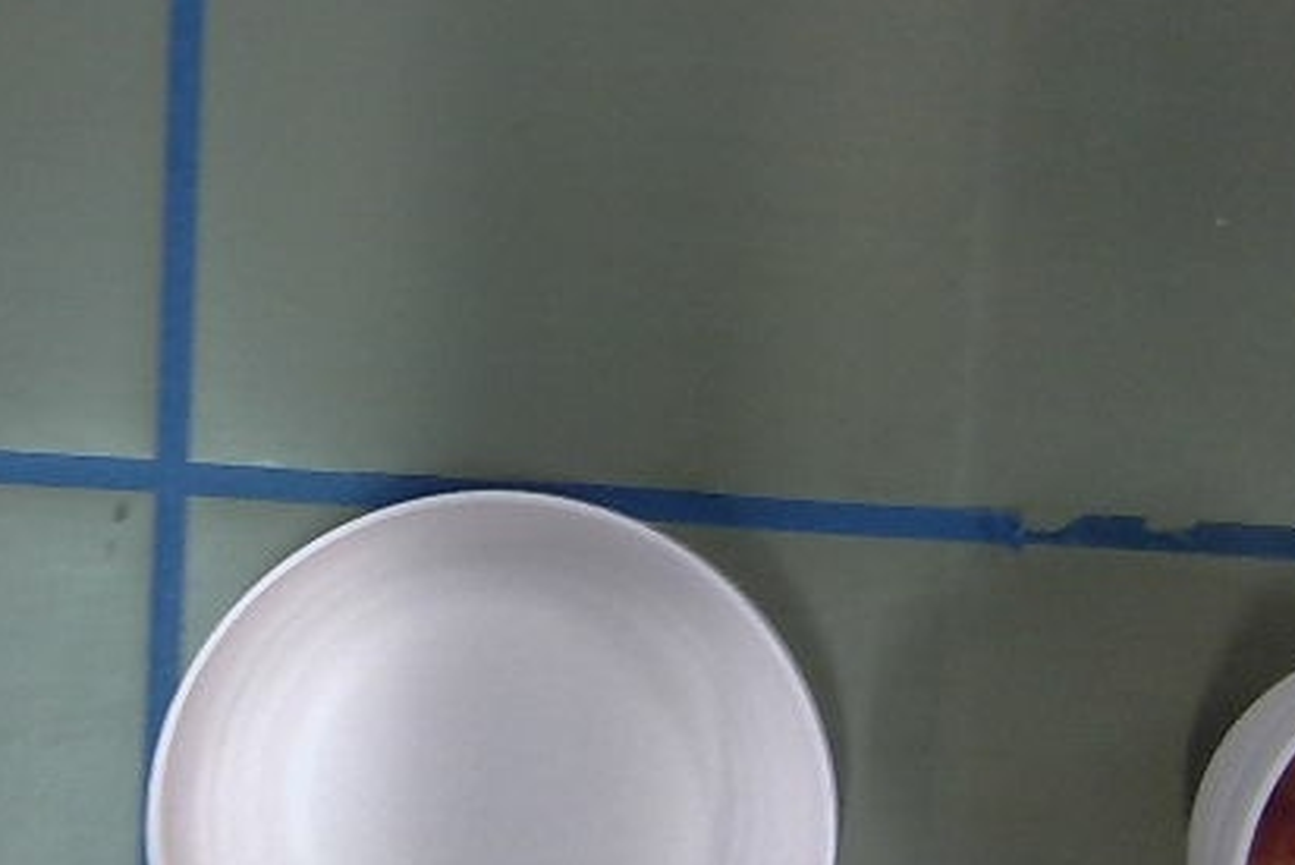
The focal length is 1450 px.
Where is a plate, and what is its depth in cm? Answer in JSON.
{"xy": [491, 806], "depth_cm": 44.7}
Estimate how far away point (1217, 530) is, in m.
0.451
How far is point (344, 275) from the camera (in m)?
0.435
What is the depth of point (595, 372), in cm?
44.1
